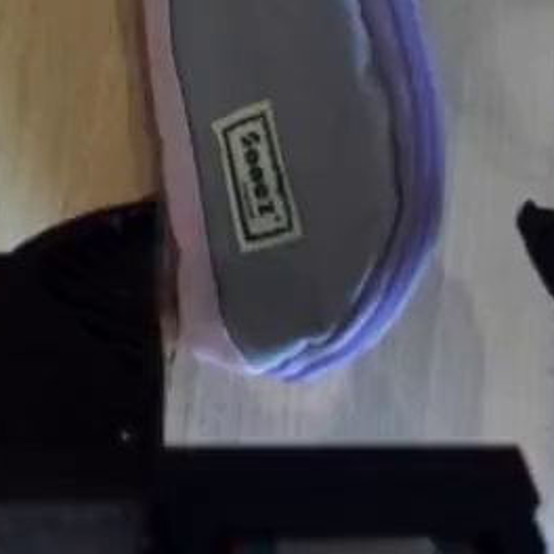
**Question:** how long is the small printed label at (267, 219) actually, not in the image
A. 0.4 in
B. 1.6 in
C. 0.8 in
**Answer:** B

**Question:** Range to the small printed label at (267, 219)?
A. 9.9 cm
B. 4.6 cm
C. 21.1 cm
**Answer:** C

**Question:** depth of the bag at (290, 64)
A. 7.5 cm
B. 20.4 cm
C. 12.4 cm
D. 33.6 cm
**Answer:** B

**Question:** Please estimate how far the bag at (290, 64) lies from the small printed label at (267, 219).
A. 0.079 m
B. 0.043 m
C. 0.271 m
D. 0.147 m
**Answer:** B

